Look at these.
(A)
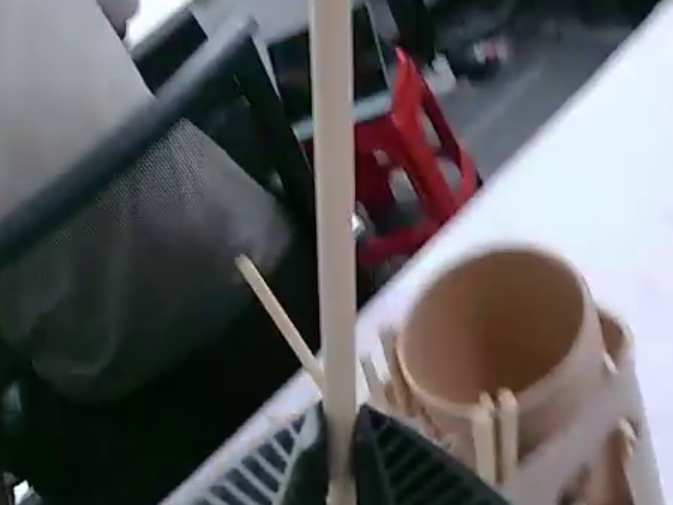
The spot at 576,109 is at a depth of 63 cm.
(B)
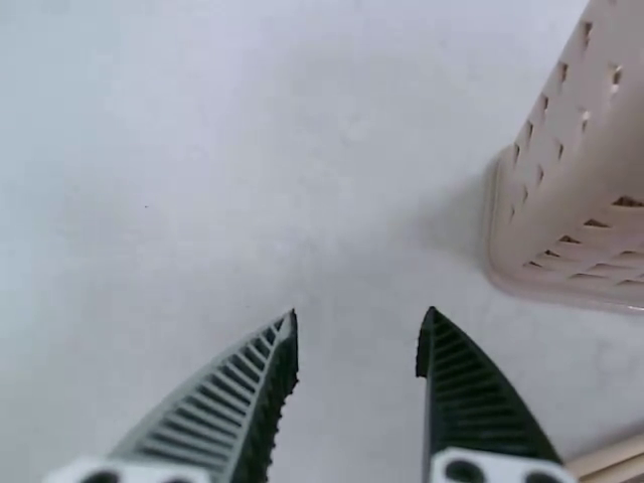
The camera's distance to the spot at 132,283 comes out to 21 cm.
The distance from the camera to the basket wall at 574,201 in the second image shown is 12 cm.
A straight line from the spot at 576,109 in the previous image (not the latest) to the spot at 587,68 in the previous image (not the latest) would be 146 cm long.
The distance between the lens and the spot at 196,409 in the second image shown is 9 cm.
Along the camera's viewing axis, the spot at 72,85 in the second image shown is 25 cm out.
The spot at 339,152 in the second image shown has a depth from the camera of 21 cm.
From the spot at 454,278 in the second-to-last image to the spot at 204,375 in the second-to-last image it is 58 cm.
